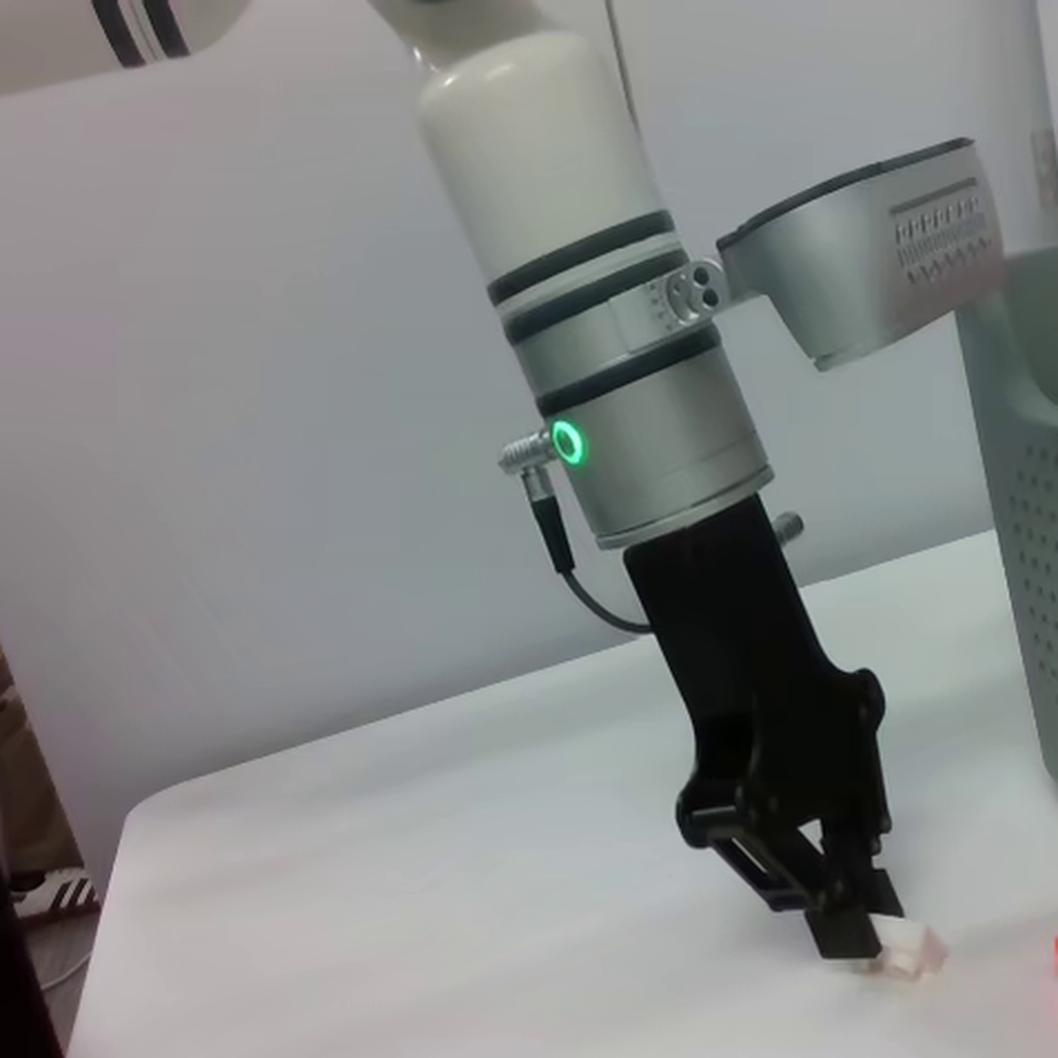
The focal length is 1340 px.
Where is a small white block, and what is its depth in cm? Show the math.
Pixel: (914, 952)
Endpoints: (883, 946), (945, 955)
Size in pixels = √((945 − 883)² + (955 − 946)²) = 63 px
Actual size ≈ 2.0 cm
Distance from the camera = focal length × actual size / size in pixels = 1340 × 2.0 / 63 = 42.5 cm
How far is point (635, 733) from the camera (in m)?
0.649
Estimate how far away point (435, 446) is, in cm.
76.2
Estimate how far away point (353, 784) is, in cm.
67.1
